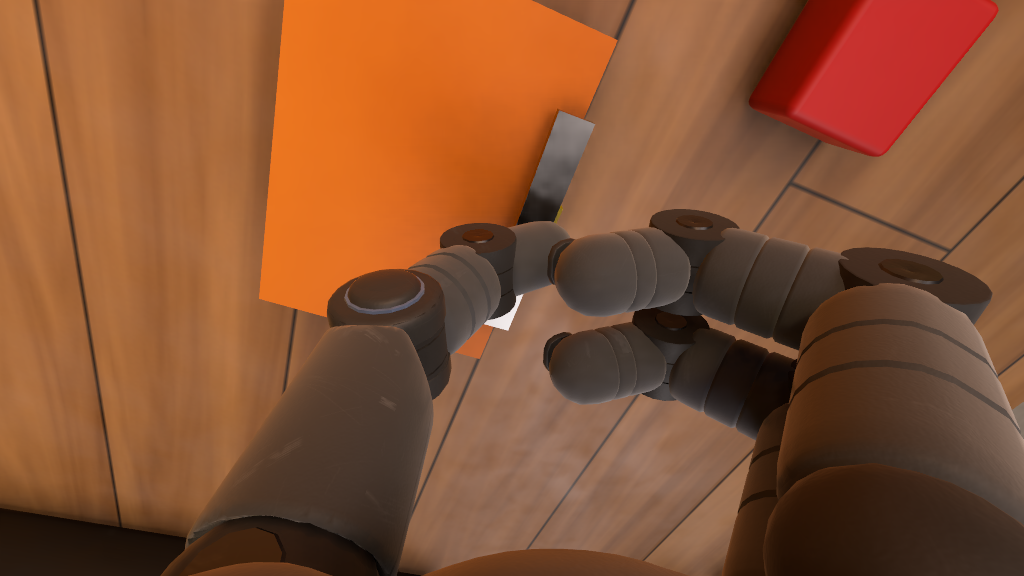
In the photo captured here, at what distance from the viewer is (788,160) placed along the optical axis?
0.201 meters

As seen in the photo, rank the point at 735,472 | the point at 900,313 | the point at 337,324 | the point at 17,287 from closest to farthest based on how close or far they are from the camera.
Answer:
the point at 900,313, the point at 337,324, the point at 17,287, the point at 735,472

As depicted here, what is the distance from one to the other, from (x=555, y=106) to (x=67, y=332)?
0.305 meters

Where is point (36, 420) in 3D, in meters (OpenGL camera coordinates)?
(-0.318, -0.089, -0.277)

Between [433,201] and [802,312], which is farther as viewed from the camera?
[433,201]

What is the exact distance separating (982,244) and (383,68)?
0.316 m

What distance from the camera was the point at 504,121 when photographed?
0.475 ft

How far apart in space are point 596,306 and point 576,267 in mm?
10

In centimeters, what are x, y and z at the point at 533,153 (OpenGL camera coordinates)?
(0.8, 4.9, -15.0)

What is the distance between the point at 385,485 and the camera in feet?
0.204

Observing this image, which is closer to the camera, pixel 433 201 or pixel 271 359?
pixel 433 201

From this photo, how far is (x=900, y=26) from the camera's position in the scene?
0.144 meters

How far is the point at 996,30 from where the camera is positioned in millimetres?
175

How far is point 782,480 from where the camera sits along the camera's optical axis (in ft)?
0.182

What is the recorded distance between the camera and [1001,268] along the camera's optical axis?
234 mm

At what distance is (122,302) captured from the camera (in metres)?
0.232

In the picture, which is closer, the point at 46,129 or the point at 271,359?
the point at 46,129

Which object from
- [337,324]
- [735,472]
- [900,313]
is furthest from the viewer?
[735,472]

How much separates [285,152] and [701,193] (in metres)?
0.186

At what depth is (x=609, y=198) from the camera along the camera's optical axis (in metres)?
0.208

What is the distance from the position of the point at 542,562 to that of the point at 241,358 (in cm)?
27.7

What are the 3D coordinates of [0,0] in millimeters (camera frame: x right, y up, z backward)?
(-200, 112, -162)

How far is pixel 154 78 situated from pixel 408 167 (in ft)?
0.412
